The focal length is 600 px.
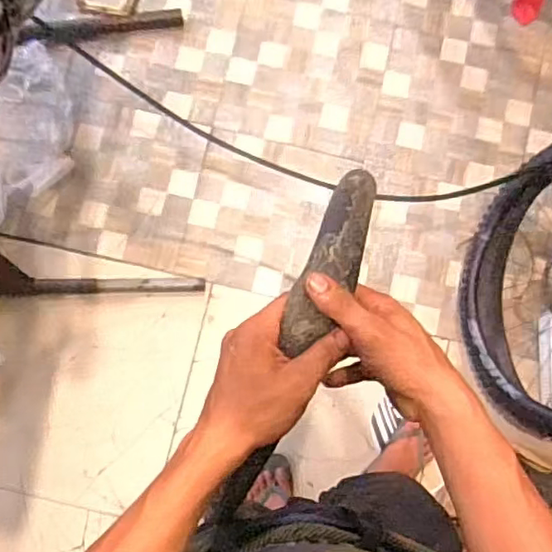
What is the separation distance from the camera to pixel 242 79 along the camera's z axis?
163.6cm

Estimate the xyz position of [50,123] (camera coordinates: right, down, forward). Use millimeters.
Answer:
(-547, -356, 1536)

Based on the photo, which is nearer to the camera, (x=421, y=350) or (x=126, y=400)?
(x=421, y=350)

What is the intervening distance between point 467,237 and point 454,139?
27.2 centimetres

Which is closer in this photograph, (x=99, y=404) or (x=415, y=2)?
(x=99, y=404)

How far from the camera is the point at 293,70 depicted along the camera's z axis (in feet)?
5.449

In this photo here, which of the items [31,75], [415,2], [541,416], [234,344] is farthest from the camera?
[415,2]

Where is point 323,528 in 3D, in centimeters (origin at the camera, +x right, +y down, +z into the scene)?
(4.5, 23.6, 52.5)

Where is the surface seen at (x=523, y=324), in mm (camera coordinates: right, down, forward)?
(591, 125, 1431)

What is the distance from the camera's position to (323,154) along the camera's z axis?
1.589 metres

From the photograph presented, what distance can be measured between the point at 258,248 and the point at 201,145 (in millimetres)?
305

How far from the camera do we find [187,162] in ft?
5.126

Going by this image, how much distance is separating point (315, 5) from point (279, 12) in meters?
0.094

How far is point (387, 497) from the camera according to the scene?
931mm

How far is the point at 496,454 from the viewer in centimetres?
41.3

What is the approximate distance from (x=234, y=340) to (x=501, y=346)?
1.146 metres

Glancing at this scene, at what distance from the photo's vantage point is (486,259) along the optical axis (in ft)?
4.739

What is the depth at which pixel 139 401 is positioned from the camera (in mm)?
1422

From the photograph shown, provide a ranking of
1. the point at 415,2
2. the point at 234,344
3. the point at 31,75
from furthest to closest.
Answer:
the point at 415,2 > the point at 31,75 > the point at 234,344

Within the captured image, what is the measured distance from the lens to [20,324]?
1.429 metres

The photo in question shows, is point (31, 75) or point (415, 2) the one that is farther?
point (415, 2)

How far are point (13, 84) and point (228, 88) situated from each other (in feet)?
1.682

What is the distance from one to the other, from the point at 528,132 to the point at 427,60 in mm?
321
